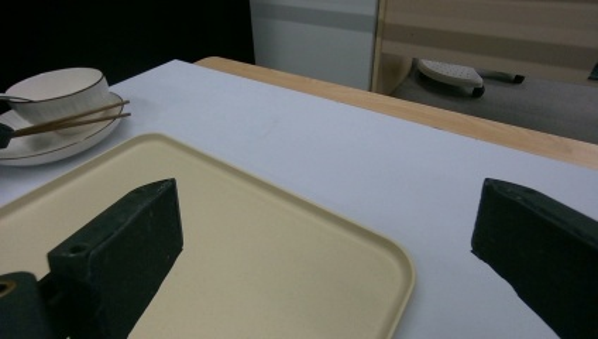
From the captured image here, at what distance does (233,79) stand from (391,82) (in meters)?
1.336

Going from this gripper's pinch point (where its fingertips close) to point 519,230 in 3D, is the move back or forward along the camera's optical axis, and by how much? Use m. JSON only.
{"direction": "back", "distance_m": 0.035}

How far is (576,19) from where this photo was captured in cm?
101.0

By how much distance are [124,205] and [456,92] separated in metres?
1.923

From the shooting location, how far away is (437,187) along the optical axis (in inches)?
12.66

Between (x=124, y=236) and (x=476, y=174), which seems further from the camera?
(x=476, y=174)

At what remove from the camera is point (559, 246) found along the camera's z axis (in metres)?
0.068

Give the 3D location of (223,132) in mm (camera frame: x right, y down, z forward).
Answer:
(-103, -51, 423)

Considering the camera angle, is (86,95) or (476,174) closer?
(476,174)

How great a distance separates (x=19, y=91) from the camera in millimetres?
410

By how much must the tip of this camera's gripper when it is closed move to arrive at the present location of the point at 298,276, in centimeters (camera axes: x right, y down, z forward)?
(-0.9, 7.9, 13.4)

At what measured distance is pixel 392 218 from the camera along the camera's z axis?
0.291 m

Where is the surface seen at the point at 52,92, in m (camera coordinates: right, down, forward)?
(-0.356, -0.111, 0.441)

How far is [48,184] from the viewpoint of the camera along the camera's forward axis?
1.103ft

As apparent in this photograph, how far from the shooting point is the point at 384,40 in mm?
1379

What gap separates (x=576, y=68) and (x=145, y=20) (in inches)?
61.53

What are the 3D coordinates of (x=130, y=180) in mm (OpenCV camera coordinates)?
(-192, 13, 349)

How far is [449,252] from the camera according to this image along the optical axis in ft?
0.851

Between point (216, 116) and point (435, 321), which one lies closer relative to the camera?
point (435, 321)

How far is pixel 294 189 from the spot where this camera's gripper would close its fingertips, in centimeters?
21.6

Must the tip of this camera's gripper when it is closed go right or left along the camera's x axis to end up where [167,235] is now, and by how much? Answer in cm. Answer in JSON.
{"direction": "left", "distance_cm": 4.3}

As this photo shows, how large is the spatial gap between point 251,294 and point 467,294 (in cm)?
16.4

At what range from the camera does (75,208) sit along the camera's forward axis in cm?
31.8

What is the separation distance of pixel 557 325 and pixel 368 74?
1.530m

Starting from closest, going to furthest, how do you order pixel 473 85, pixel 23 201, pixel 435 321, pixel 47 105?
pixel 435 321, pixel 23 201, pixel 47 105, pixel 473 85

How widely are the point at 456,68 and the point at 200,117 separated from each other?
1.726 metres

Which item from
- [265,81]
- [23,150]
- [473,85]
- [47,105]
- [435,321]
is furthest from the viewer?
[473,85]
